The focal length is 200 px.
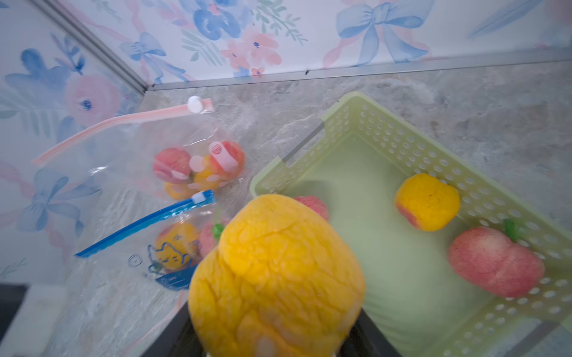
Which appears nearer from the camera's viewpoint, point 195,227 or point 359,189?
point 195,227

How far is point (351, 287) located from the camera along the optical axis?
65 millimetres

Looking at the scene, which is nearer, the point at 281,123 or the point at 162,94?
the point at 281,123

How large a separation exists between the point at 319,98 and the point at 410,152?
0.212 m

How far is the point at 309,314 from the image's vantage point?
5.9 centimetres

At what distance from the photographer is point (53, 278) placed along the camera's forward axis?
1.719ft

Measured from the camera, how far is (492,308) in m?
0.236

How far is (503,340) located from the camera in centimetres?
20.1

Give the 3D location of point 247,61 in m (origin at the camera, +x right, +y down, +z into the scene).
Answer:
(-0.061, -0.257, 0.472)

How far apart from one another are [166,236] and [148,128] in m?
0.129

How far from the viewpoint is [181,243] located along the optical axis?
10.43 inches

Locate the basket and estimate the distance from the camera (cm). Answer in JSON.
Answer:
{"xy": [402, 136], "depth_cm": 26.6}

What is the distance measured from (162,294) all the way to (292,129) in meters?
0.386

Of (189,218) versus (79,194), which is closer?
(189,218)

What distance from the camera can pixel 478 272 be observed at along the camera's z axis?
0.215m

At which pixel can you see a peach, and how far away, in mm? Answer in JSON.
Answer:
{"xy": [276, 278], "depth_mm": 62}

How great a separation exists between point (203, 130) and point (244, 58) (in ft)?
0.920

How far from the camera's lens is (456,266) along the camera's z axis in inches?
9.16

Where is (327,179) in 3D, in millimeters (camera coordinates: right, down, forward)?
(94, 2, 348)
